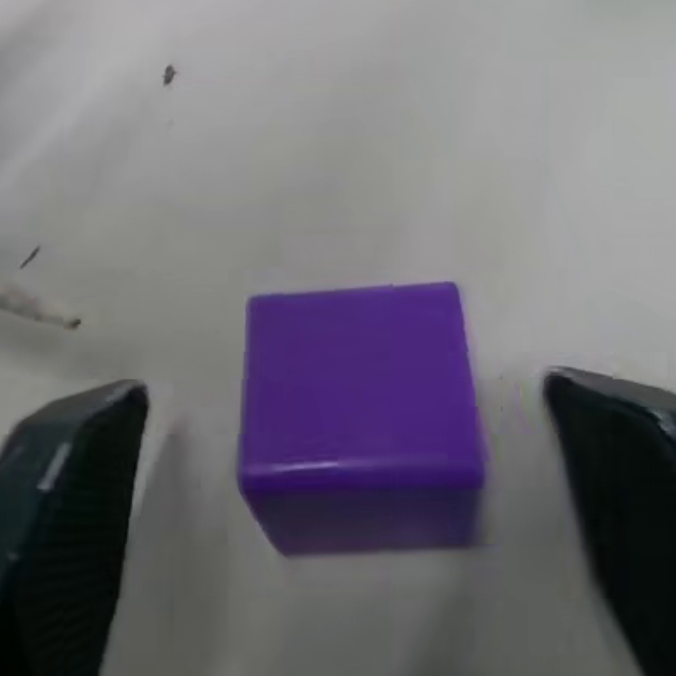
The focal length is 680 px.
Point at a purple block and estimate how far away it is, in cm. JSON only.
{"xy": [361, 412], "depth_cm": 8.3}
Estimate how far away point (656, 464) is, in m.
0.072
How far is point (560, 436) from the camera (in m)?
0.099
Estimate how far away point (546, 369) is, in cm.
10.6
